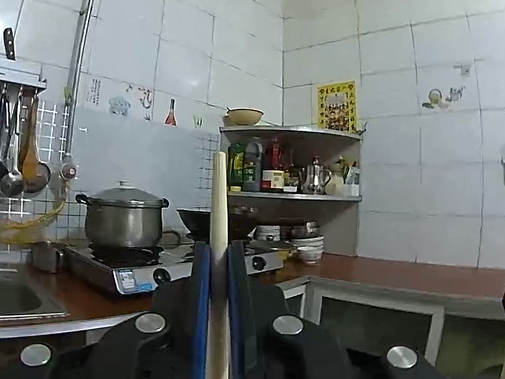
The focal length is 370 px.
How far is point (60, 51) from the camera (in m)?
1.30
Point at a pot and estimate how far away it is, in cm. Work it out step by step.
Position in the image: (123, 217)
Edge pixels: (86, 214), (161, 214)
Apparent span = 161 - 86 = 75 px
Real span: about 23.3 cm
Distance = focal length * real span / apparent span = 370 * 23.3 / 75 = 114.9 cm
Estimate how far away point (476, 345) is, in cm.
91.0
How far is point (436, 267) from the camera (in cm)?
143.2
